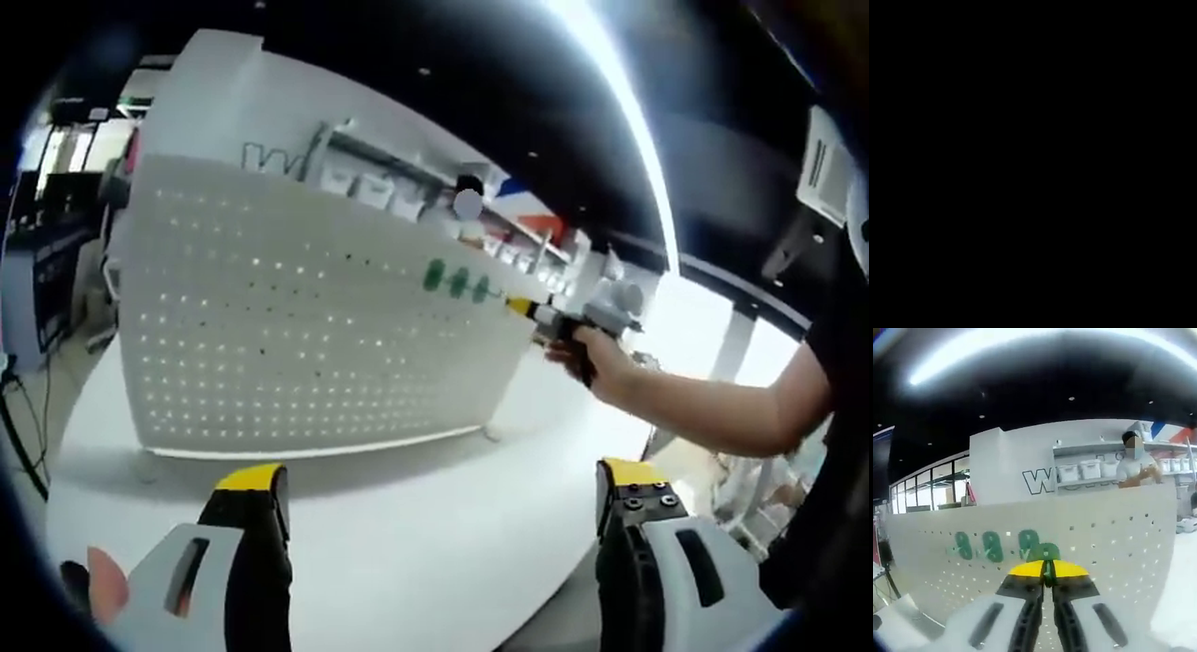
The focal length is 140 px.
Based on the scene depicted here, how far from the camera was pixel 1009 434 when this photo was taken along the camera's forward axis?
9.254 feet

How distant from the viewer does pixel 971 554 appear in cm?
17.8

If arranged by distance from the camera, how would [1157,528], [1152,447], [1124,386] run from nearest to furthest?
1. [1157,528]
2. [1124,386]
3. [1152,447]

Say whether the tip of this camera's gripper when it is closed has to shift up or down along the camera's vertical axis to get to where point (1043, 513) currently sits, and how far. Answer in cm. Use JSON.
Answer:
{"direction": "up", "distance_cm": 3.1}

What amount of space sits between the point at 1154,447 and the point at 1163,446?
0.248 m

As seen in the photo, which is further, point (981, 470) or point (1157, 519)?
point (981, 470)

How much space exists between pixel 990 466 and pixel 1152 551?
9.189 feet

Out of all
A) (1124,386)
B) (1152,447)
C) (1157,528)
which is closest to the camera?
(1157,528)

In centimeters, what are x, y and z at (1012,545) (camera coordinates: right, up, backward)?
(-2.9, -6.8, -16.8)

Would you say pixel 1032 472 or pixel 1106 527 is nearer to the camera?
pixel 1106 527

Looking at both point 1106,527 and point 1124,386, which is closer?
point 1106,527

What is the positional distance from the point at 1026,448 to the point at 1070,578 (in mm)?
2812

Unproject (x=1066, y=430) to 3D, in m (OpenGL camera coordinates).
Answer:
(0.600, 1.181, -2.589)

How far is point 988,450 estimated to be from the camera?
2.698 m

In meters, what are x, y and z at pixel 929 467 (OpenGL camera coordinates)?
(-3.642, 0.770, -3.873)

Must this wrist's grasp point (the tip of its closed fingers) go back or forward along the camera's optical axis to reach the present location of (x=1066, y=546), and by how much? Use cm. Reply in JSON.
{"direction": "forward", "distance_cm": 3.2}

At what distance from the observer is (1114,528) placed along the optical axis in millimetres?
147

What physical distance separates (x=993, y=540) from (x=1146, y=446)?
2803mm

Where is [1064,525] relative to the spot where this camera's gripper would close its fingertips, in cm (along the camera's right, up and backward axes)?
(1.3, 1.8, -3.3)

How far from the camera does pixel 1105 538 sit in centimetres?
14.9

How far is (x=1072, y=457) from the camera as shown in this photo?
2452 millimetres

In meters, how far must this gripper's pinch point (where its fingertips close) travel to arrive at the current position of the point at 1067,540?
0.036

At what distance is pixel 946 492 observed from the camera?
3678 mm

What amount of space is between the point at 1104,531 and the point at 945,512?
225 millimetres

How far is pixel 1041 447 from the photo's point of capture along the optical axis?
2686mm

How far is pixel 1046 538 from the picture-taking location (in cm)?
16.1

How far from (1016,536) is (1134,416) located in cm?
346.8
